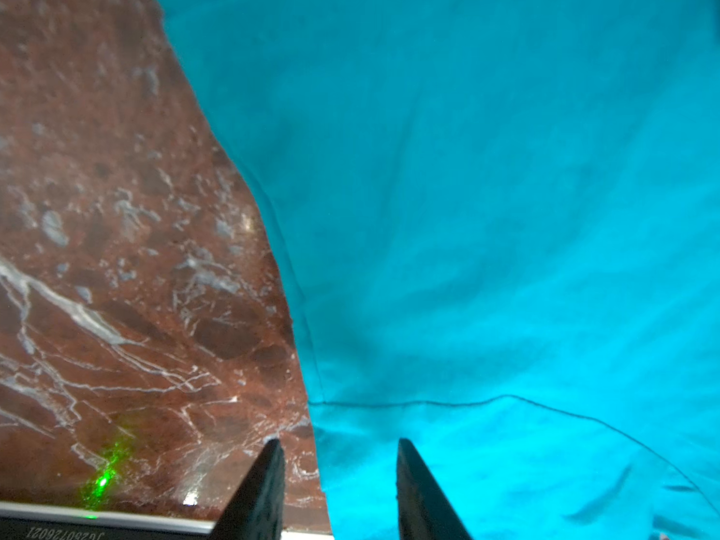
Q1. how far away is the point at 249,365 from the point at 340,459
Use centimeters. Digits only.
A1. 4.9

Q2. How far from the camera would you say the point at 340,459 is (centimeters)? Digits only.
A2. 12.1

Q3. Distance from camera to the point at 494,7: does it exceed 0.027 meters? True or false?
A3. true

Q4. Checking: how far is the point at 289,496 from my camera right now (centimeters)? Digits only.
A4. 14.6

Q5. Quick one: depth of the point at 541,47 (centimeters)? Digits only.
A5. 6.4

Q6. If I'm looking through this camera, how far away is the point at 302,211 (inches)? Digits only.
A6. 3.0

